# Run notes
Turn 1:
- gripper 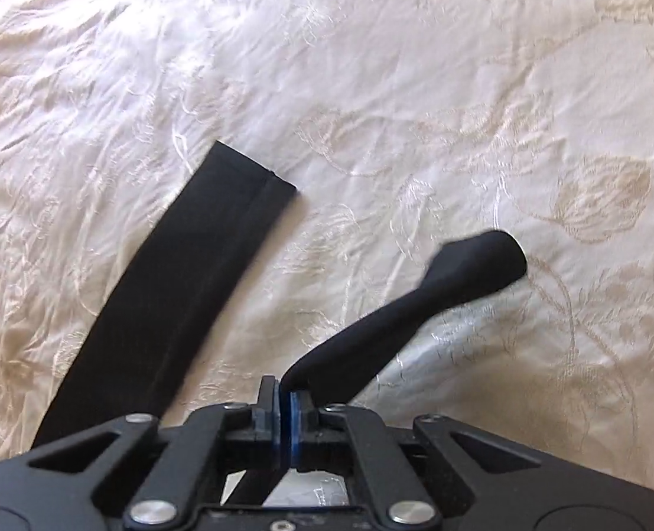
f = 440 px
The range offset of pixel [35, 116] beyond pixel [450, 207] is 34.9 cm.
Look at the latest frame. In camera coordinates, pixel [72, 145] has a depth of 48.4 cm.
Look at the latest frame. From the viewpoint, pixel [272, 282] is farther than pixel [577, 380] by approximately 11.8 cm.
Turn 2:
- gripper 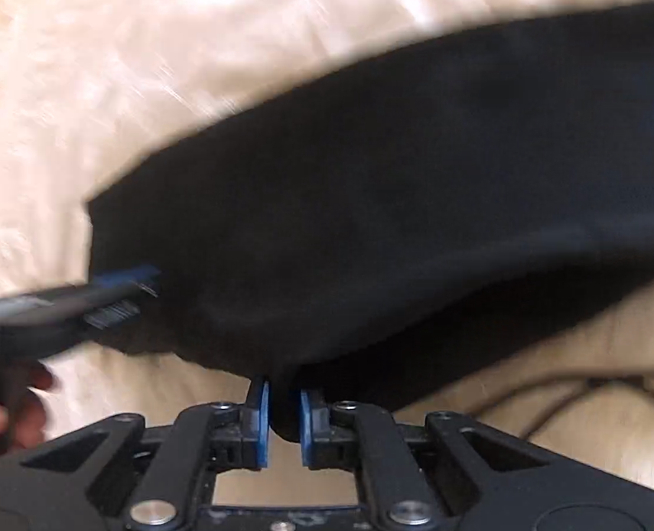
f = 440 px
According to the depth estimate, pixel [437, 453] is 8.3 cm from the camera.
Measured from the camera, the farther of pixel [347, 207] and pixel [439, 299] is pixel [347, 207].
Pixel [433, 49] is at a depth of 18.6 cm.
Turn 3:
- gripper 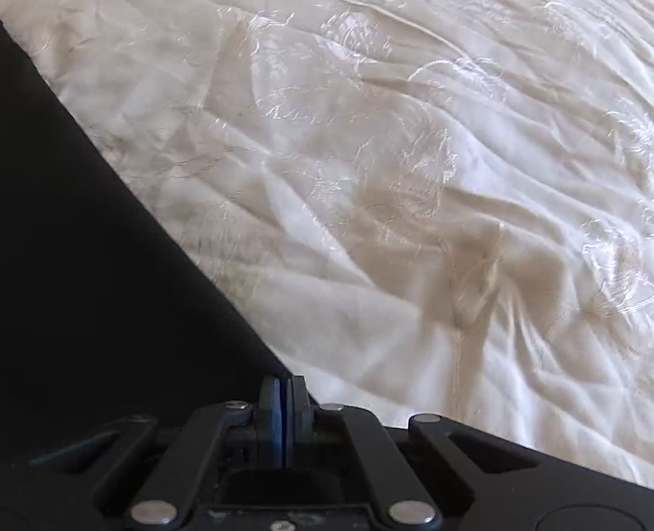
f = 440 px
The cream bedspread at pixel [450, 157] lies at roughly 23.2 cm from the camera.
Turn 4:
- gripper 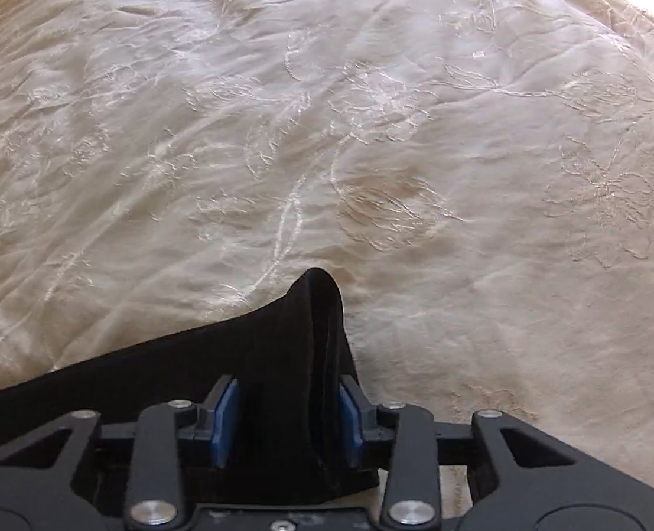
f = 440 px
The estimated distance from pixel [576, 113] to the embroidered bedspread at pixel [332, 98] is 16.6 cm.
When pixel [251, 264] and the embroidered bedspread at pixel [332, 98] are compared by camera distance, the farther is the embroidered bedspread at pixel [332, 98].
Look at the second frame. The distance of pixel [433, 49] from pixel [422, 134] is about 4.6 cm.
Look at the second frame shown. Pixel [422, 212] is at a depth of 17.7 cm.
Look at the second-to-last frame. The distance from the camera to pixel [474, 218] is 20.7 cm.
